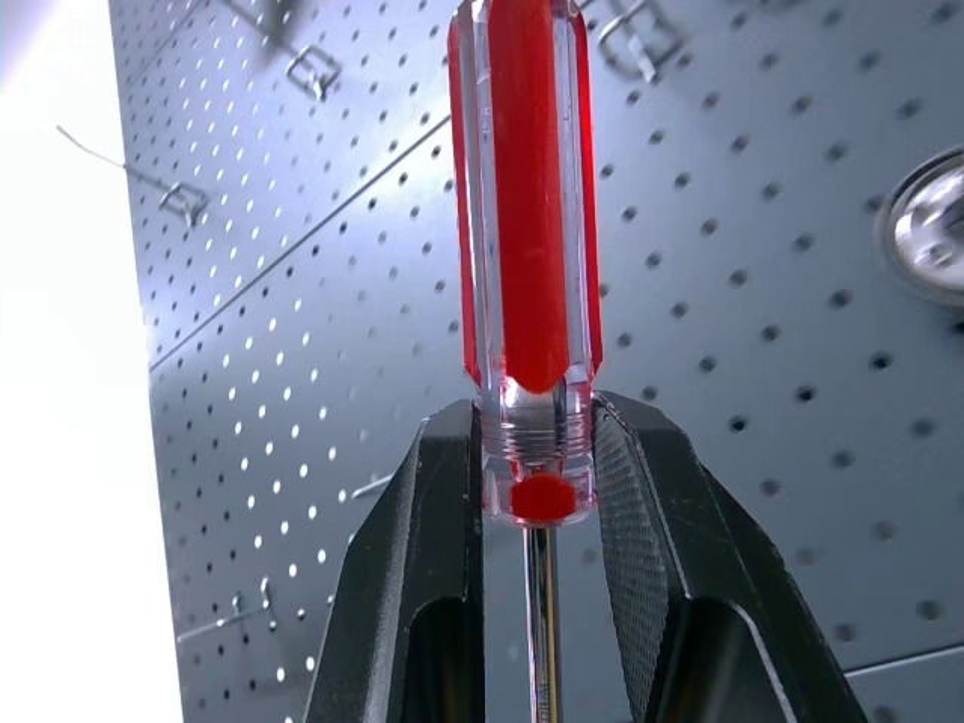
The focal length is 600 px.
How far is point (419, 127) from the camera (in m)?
0.34
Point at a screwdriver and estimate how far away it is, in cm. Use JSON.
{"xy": [517, 51], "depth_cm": 9.2}
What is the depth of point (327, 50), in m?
0.41
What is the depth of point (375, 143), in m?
0.36
